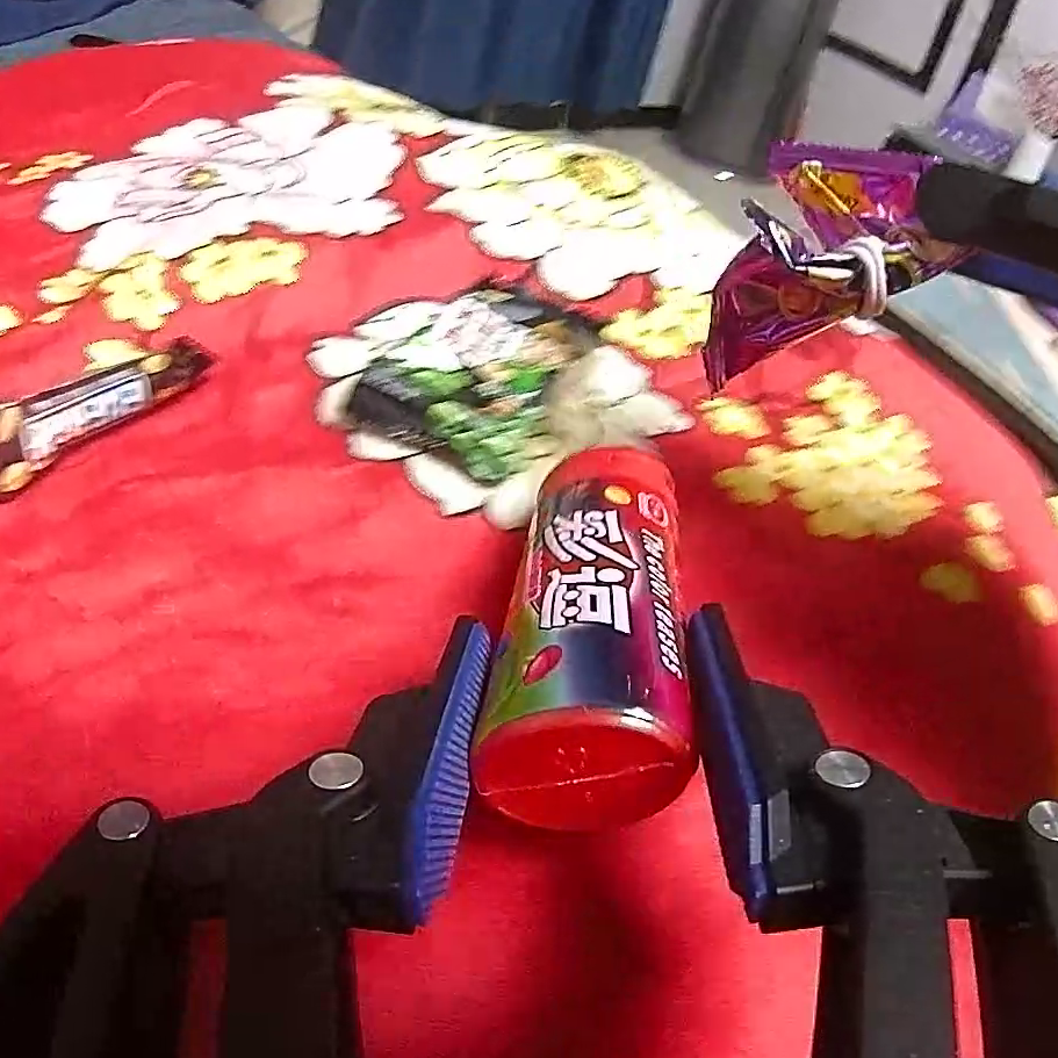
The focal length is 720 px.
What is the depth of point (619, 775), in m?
0.10
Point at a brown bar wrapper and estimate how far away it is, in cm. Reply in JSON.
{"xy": [84, 415], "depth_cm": 16.0}
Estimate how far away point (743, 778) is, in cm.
7.8
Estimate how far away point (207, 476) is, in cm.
17.0
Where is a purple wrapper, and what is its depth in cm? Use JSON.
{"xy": [797, 273], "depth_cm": 14.3}
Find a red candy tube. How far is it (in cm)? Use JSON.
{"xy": [599, 645], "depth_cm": 10.4}
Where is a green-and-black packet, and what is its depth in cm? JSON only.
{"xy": [470, 396], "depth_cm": 20.4}
